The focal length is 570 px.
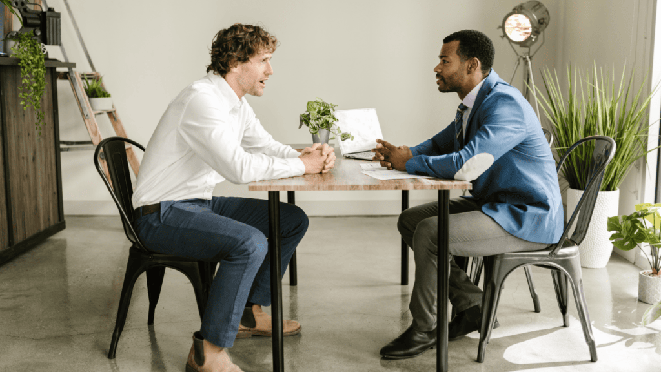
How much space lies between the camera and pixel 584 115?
3.80 m

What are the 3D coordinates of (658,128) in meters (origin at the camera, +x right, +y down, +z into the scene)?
(1.89, -0.33, 3.25)

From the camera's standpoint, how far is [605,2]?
3766mm

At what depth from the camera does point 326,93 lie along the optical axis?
187 inches

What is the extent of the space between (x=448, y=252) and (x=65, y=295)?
207 centimetres

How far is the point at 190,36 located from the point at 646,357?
393 centimetres

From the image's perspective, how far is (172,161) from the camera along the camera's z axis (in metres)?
2.13

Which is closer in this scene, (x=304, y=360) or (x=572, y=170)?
(x=304, y=360)

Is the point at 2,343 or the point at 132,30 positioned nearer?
the point at 2,343

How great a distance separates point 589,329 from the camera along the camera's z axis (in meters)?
2.16

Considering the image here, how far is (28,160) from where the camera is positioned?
368 centimetres

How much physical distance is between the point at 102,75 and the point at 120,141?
262 cm

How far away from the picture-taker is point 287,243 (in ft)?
7.83

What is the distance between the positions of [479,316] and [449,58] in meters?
1.07

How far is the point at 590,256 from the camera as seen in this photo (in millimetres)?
3289

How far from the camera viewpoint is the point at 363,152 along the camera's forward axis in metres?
2.73

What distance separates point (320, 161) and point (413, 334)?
77cm

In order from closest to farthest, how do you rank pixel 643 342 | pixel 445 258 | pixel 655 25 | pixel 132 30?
pixel 445 258 < pixel 643 342 < pixel 655 25 < pixel 132 30

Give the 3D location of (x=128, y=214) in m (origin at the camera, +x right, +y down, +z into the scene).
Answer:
(-0.82, 0.12, 2.30)

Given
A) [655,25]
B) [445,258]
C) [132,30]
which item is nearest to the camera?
[445,258]

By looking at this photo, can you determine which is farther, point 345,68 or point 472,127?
point 345,68

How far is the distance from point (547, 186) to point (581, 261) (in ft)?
4.78

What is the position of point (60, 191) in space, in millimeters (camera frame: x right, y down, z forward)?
(-1985, 40, 4152)
